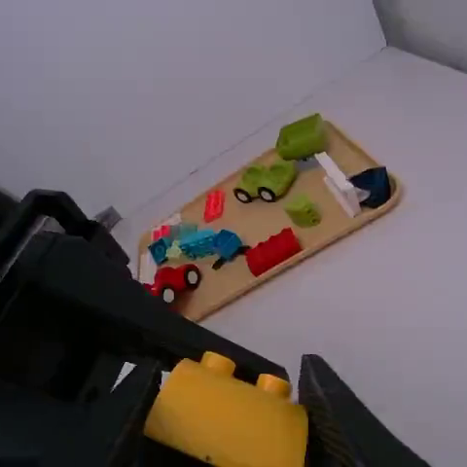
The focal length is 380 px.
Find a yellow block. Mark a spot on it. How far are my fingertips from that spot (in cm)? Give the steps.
Where the fingertips would meet: at (234, 377), depth ≈ 9.5 cm
Yellow block: at (226, 419), depth ≈ 8.0 cm
Ahead = object depth − fingertip depth = 8.0 − 9.5 = -1.5 cm
Right of the fingertips ≈ -0.2 cm
Down from the fingertips ≈ 0.3 cm
Distance = √(ahead² + right² + down²) = √((-1.5)² + (-0.2)² + 0.3²) = 1.5 cm
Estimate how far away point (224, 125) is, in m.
0.746
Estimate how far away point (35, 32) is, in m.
0.618
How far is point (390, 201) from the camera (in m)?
0.410
